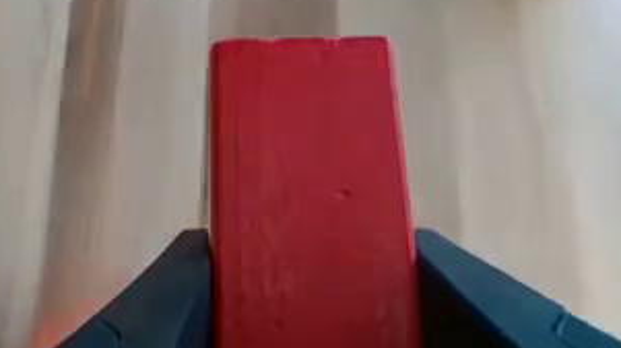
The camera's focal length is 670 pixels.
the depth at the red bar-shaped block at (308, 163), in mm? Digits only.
97
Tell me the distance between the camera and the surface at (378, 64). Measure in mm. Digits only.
104
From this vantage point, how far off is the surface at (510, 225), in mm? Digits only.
226
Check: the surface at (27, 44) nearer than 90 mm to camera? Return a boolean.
false
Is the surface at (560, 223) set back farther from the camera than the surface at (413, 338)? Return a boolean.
true
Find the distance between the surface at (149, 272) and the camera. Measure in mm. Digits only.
89
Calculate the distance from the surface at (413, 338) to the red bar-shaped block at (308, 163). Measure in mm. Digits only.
28
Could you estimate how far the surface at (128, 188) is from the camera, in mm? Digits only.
191
